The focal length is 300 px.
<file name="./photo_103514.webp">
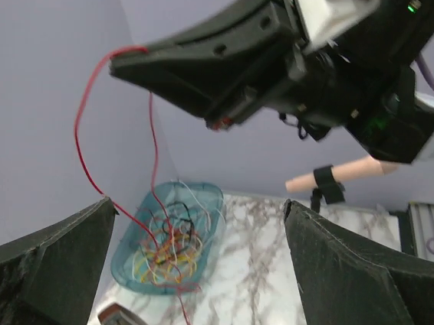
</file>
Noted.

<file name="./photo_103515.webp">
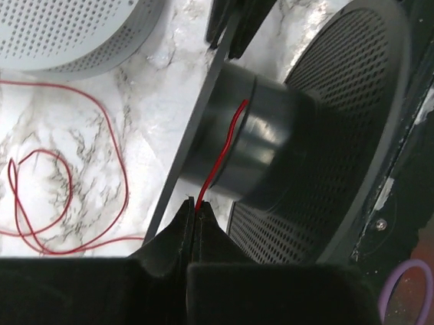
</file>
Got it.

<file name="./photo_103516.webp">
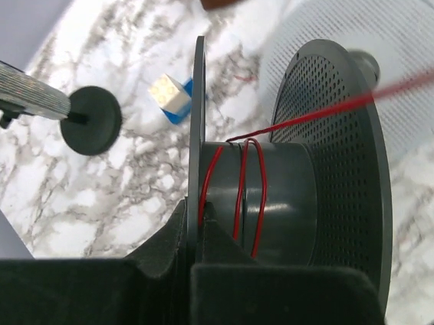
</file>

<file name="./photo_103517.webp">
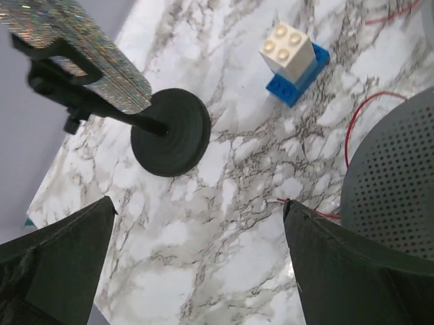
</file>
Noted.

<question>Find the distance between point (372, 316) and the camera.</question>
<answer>0.070 metres</answer>
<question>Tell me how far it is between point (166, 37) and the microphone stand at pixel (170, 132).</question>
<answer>0.146 metres</answer>
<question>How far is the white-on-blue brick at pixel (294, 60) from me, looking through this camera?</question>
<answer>0.262 metres</answer>
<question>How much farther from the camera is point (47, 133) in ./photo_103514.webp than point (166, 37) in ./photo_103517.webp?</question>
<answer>0.179 metres</answer>
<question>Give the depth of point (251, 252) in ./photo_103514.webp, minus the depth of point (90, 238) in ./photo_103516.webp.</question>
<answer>0.319 metres</answer>
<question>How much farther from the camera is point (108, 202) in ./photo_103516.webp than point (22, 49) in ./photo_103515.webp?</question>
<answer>0.273 metres</answer>
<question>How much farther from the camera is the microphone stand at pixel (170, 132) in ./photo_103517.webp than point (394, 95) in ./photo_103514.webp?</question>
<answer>0.116 metres</answer>
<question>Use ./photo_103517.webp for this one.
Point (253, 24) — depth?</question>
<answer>0.363 metres</answer>
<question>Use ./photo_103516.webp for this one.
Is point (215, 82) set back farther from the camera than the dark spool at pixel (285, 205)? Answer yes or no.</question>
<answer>Yes</answer>
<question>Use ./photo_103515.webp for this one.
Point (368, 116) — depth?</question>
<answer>0.118 metres</answer>
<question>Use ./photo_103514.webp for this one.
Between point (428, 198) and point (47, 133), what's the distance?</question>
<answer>0.963 metres</answer>
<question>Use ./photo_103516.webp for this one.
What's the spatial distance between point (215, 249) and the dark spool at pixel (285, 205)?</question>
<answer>0.082 metres</answer>
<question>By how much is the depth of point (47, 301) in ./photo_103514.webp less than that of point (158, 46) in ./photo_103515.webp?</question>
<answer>0.193 metres</answer>
